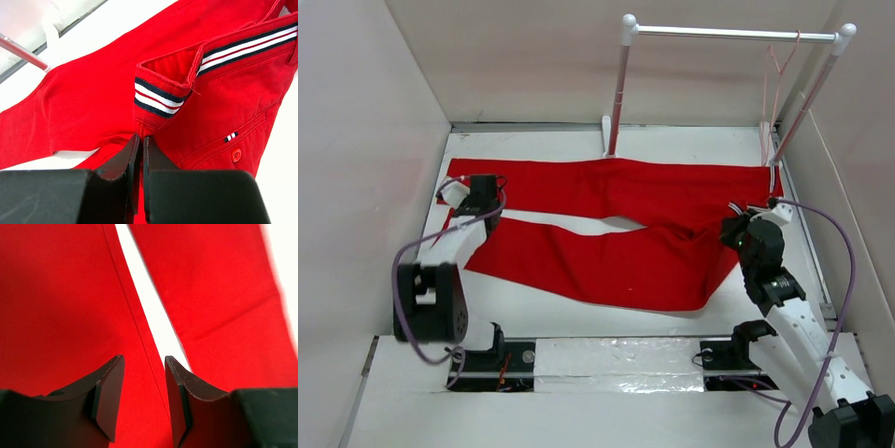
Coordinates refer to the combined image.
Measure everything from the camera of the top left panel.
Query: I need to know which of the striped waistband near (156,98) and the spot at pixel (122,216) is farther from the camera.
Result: the striped waistband near (156,98)
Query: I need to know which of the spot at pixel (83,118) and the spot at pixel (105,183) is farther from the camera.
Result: the spot at pixel (83,118)
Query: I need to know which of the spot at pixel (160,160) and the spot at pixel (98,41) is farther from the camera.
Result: the spot at pixel (98,41)
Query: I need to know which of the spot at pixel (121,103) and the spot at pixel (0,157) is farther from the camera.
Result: the spot at pixel (0,157)
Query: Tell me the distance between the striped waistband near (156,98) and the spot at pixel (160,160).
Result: 4.8 cm
